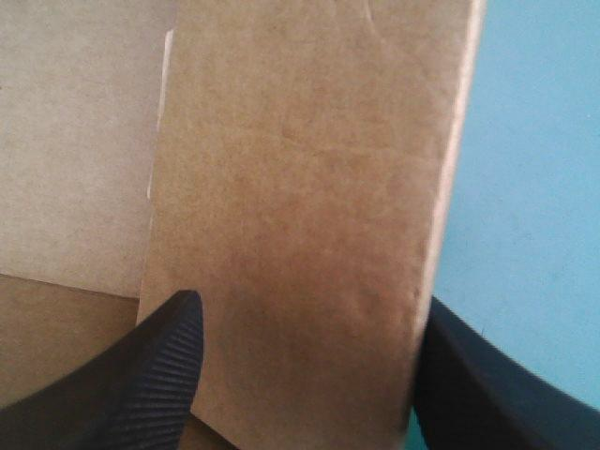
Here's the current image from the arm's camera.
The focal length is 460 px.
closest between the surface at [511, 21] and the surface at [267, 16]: surface at [267, 16]
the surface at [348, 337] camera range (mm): 112
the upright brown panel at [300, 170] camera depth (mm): 121
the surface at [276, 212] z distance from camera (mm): 125
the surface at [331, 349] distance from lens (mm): 115
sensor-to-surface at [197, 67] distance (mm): 144
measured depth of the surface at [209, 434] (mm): 140
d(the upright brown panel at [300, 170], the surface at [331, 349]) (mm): 46
